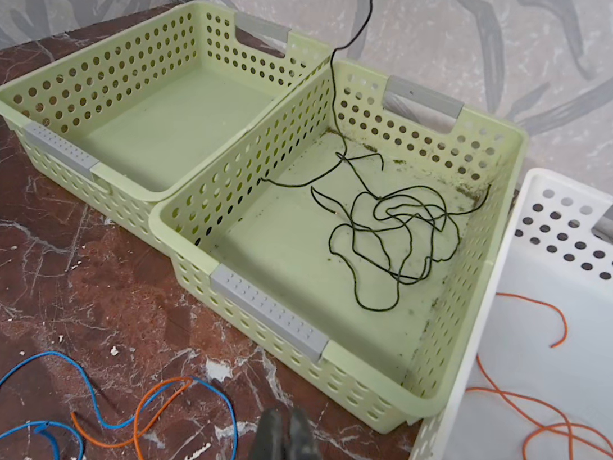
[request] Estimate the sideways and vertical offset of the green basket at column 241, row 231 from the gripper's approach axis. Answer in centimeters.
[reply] The in-plane displacement from the gripper axis to the green basket at column 241, row 231 amounts to 3.9 cm to the left and 9.1 cm down.
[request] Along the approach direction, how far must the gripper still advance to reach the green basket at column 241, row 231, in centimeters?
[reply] Estimated 24.9 cm.
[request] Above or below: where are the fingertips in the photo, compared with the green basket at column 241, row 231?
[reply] The fingertips appear below the green basket at column 241, row 231 in the photo.
